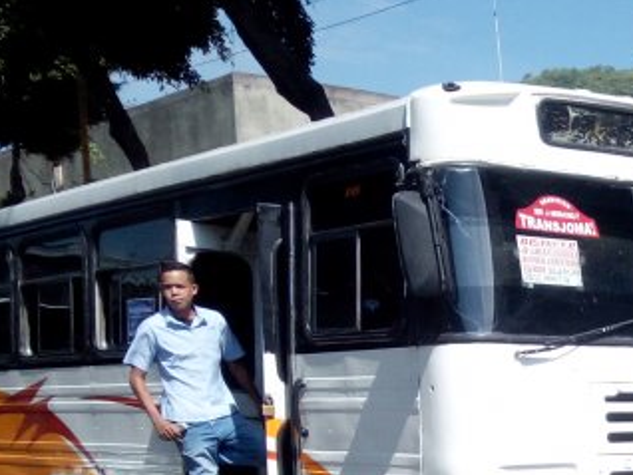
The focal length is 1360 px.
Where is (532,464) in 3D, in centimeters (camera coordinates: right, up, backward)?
(103, -108, -640)

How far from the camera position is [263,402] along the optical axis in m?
7.74

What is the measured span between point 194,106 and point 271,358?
2863 centimetres

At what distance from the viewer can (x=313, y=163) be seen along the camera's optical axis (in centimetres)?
755

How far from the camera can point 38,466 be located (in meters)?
10.5

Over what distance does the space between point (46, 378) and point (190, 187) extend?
246 centimetres

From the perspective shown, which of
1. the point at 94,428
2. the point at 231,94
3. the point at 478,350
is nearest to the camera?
the point at 478,350

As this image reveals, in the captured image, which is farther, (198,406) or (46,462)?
(46,462)

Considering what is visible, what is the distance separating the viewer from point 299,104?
15.0 m

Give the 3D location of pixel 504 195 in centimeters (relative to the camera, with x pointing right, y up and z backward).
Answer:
(93, 21, -671)

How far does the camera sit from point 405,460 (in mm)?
6675

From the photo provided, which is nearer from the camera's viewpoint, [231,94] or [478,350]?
[478,350]

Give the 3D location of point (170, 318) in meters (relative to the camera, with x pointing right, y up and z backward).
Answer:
(-0.88, -0.50, -8.31)

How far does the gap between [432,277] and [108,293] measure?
3.71 metres

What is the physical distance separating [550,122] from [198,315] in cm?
259

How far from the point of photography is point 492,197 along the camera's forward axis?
6.66 m

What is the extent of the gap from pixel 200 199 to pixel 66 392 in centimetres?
223

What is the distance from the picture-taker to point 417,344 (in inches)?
261

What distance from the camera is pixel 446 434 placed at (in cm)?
638

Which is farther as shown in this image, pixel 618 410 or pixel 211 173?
pixel 211 173

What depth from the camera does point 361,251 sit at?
719 cm

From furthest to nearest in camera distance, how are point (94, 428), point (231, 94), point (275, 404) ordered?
point (231, 94)
point (94, 428)
point (275, 404)

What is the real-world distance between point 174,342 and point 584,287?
2.67 meters
